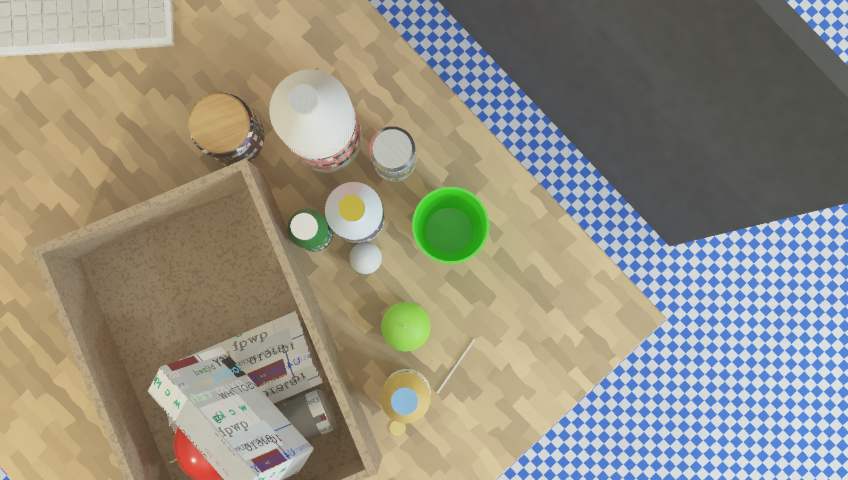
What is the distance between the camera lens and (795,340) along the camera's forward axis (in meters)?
2.431

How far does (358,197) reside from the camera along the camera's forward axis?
1.509 meters

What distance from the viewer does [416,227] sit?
61.07 inches

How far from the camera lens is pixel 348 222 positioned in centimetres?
152.7

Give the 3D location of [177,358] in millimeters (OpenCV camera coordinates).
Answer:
(-305, 146, 1639)

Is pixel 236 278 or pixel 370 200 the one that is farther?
pixel 236 278

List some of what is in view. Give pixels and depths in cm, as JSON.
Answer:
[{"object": "bottle", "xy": [405, 395], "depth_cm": 147.0}]

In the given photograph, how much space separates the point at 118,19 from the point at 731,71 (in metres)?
0.755

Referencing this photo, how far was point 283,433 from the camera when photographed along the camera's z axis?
1.487m

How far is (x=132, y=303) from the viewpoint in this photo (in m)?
1.643

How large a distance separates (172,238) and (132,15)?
0.281 meters

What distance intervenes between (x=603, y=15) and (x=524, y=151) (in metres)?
0.835

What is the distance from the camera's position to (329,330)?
1.639 metres

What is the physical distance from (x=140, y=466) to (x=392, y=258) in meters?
0.393

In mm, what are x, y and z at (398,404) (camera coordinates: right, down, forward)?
(-28, 182, 1469)

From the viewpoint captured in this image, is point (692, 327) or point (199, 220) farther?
point (692, 327)

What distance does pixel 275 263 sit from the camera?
64.75 inches

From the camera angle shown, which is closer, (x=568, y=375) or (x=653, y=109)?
(x=568, y=375)
